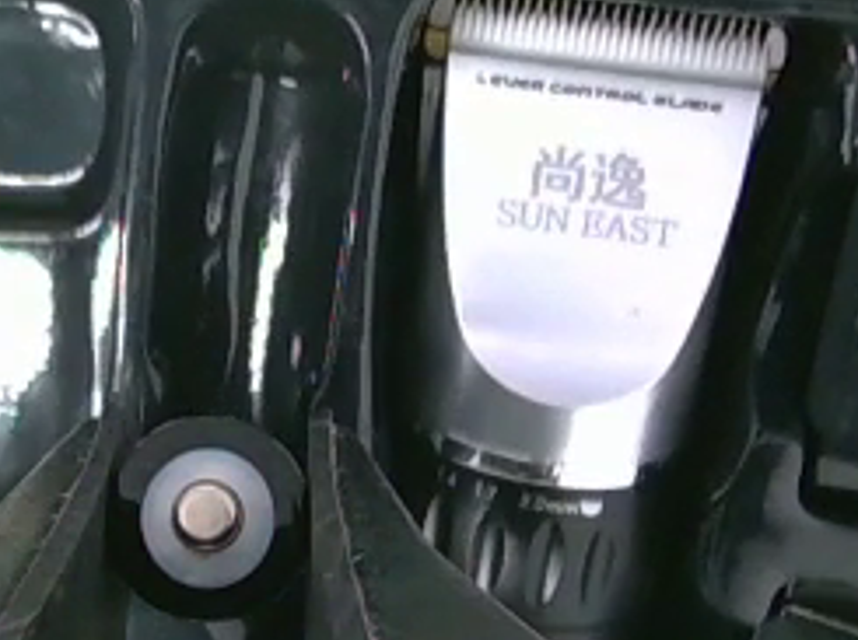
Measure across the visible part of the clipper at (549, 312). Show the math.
Actual size ≈ 3.4 cm
Edge pixels: (430, 283), (701, 351)
Size in pixels = √((701 - 430)² + (351 - 283)²) = 279 px
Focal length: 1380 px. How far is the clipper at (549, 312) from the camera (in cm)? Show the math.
Depth = focal length × actual size / size in pixels = 1380 × 3.4 / 279 = 16.8 cm
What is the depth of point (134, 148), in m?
0.16
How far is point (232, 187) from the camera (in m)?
0.17
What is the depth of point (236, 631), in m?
0.18
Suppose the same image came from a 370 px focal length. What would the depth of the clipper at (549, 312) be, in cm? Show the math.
Depth = focal length × actual size / size in pixels = 370 × 3.4 / 279 = 4.5 cm
